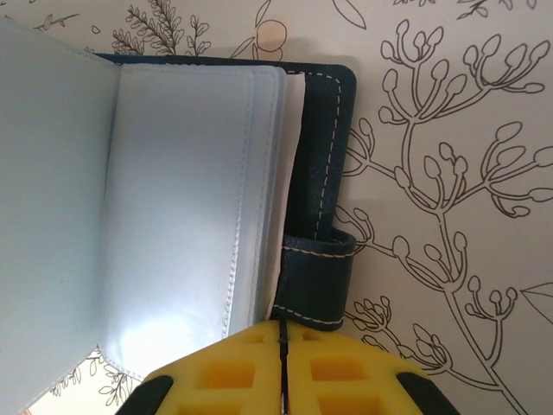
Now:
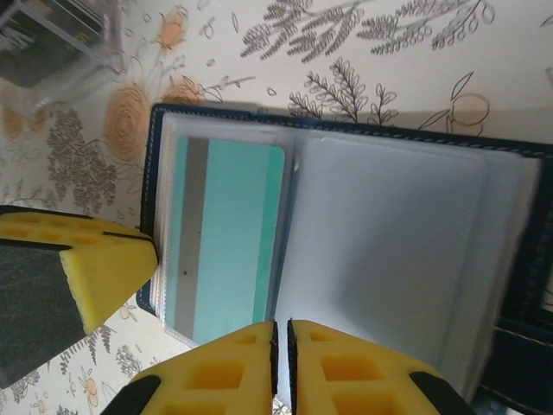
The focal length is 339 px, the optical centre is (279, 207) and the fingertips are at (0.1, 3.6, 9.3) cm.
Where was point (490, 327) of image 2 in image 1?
[278, 247]
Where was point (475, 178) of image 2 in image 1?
[247, 95]
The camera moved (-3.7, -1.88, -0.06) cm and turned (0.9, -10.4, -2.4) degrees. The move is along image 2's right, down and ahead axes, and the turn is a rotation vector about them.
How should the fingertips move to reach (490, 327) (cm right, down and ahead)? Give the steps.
Same point in image 1: (278, 247)
Lens distortion: small
Without the rotation = (278, 247) rotated by (-0.9, 10.4, 2.4) degrees = (338, 254)
Shift in x = 338 − 490 = -152 px
Pixels from centre = 338 − 279 = 59 px
Depth = (focal length × move right − pixels from centre × move ahead) ÷ shift = (339 × (-3.7) − 59 × (-0.06)) ÷ (-152) = (-1254.3 − (-3.54)) ÷ (-152) = -1250.76 ÷ (-152) = 8.2 cm
Right of the camera = (x − centre x) × depth ÷ focal length = (490 − 279) × 8.2 ÷ 339 = 5.1 cm
Down from the camera = (y − centre y) × depth ÷ focal length = (327 − 207) × 8.2 ÷ 339 = 2.9 cm
From the fingertips = (right, down, depth) − fingertips = (5.1, 2.9, 8.2) − (0.1, 3.6, 9.3) = (5.0, -0.7, -1.1) cm
Between the fingers? no
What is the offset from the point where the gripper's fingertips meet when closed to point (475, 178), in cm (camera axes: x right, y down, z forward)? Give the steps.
Same point in image 1: (247, 95)
Lens distortion: small
Without the rotation = (247, 95) rotated by (-0.9, 10.4, 2.4) degrees = (313, 101)
Shift in x = 313 − 475 = -162 px
Pixels from centre = 313 − 279 = 34 px
Depth = (focal length × move right − pixels from centre × move ahead) ÷ shift = (339 × (-3.7) − 34 × (-0.06)) ÷ (-162) = (-1254.3 − (-2.04)) ÷ (-162) = -1252.26 ÷ (-162) = 7.7 cm
Right of the camera = (x − centre x) × depth ÷ focal length = (475 − 279) × 7.7 ÷ 339 = 4.5 cm
Down from the camera = (y − centre y) × depth ÷ focal length = (178 − 207) × 7.7 ÷ 339 = -0.7 cm
From the fingertips = (right, down, depth) − fingertips = (4.5, -0.7, 7.7) − (0.1, 3.6, 9.3) = (4.4, -4.3, -1.6) cm
Between the fingers? no
